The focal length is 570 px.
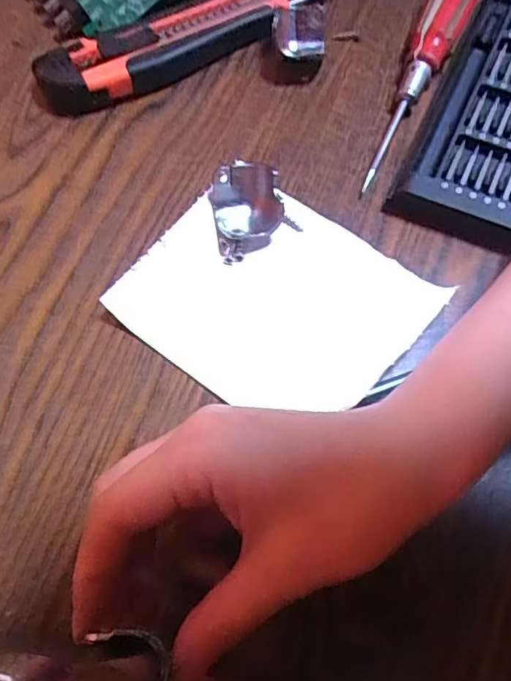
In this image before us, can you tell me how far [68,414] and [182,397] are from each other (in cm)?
5.1

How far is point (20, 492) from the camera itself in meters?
0.24

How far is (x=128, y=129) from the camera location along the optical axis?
32.0cm

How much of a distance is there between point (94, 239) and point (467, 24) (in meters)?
0.23

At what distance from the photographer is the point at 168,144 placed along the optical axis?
0.32 meters

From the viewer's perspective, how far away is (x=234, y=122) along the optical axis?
32.1 centimetres

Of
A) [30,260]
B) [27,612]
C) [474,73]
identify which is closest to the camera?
[27,612]

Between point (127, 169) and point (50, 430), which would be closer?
point (50, 430)

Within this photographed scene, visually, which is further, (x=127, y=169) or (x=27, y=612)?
(x=127, y=169)

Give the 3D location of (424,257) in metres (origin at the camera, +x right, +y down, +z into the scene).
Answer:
(0.082, -0.040, 0.283)

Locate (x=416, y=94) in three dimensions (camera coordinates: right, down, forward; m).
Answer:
(0.086, -0.130, 0.316)

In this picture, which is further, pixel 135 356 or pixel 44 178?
pixel 44 178

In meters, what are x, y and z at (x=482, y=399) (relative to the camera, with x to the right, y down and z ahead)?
(0.075, 0.020, 0.188)

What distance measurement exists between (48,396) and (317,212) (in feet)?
0.52

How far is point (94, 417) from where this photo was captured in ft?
0.83

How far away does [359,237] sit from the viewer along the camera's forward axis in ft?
0.94

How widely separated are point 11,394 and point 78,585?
0.12 meters

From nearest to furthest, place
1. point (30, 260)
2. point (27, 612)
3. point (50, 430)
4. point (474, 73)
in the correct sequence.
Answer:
point (27, 612)
point (50, 430)
point (30, 260)
point (474, 73)

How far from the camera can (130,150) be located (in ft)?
1.03

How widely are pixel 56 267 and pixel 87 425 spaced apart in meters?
0.09

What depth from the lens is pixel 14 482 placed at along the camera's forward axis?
240 mm

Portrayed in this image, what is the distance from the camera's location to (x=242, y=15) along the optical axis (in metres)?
0.34

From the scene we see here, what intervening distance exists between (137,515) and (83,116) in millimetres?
240
